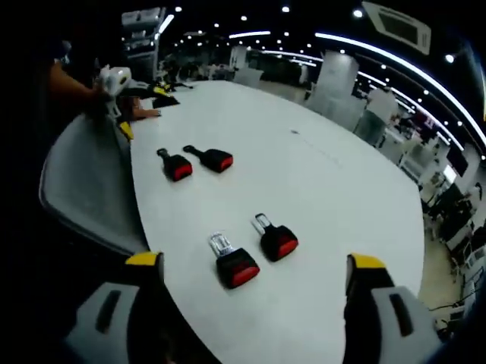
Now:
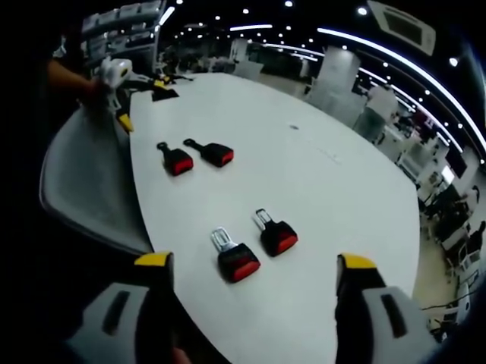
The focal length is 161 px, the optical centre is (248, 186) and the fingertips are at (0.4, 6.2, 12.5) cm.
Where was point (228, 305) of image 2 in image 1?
[227, 311]
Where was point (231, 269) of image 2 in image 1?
[229, 274]
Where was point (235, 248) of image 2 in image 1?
[233, 253]
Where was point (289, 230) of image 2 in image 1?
[290, 234]
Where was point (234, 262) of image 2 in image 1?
[233, 267]
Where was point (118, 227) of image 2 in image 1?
[118, 231]
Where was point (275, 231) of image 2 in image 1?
[275, 236]
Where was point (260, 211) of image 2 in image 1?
[260, 215]
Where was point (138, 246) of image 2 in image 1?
[136, 249]
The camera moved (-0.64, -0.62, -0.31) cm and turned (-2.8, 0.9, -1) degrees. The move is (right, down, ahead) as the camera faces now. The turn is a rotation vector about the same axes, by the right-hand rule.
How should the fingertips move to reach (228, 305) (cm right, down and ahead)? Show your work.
Match in image 1: (227, 311)
Lens distortion: too large to triangulate
Depth ≈ 17.6 cm
Right of the camera ≈ -2.8 cm
Down from the camera ≈ 16.5 cm
Offset = (right, down, depth) − fingertips = (-2.8, 16.5, 17.6) − (0.4, 6.2, 12.5) = (-3.2, 10.3, 5.1) cm
Would the fingertips close on that exact spot? no
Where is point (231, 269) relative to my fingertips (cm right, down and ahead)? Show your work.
Match in image 1: (229, 274)
Lens distortion: too large to triangulate
Depth ≈ 19.3 cm
Right of the camera ≈ -2.3 cm
Down from the camera ≈ 11.2 cm
Offset = (right, down, depth) − fingertips = (-2.3, 11.2, 19.3) − (0.4, 6.2, 12.5) = (-2.7, 5.0, 6.8) cm
Would the fingertips close on that exact spot? no
